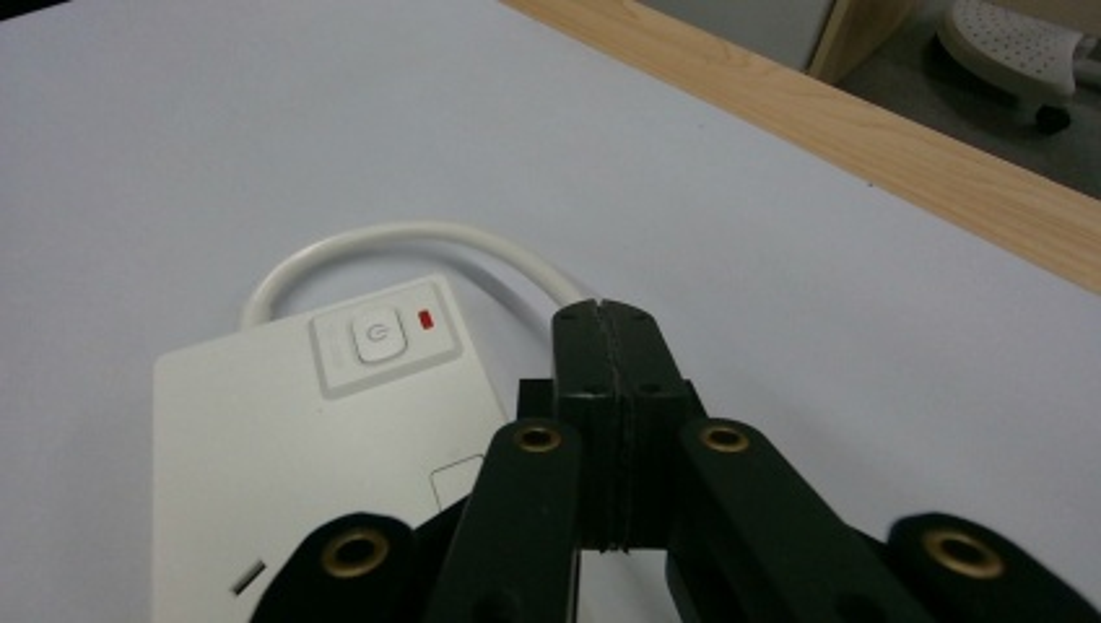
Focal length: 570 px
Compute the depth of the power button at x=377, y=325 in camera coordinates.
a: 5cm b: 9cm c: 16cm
c
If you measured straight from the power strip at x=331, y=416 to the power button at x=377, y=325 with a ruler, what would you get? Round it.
3cm.
